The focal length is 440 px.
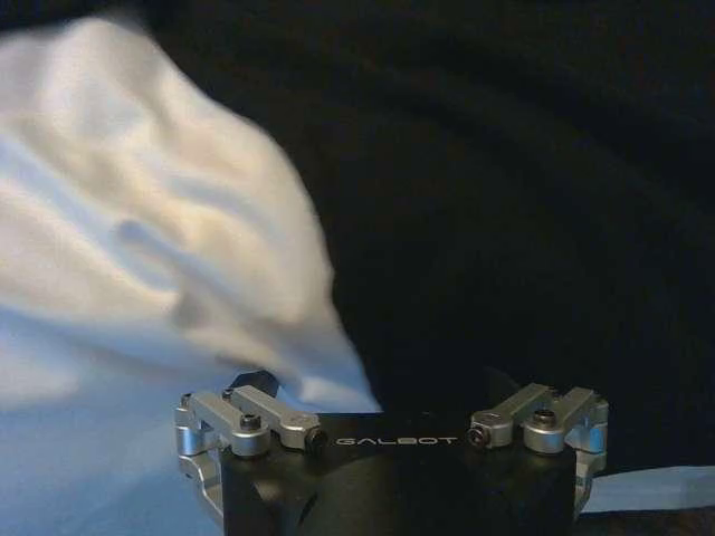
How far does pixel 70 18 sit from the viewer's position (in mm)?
206

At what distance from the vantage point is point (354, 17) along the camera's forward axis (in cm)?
24.2

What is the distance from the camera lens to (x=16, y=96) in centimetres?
19.2

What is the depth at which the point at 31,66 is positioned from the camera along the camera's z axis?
0.648 feet

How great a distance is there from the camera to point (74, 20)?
0.206m

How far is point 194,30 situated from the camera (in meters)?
0.220
